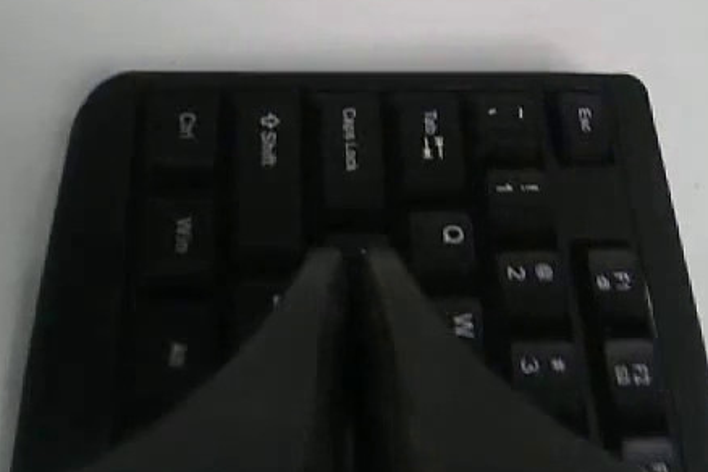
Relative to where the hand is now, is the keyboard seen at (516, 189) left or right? right
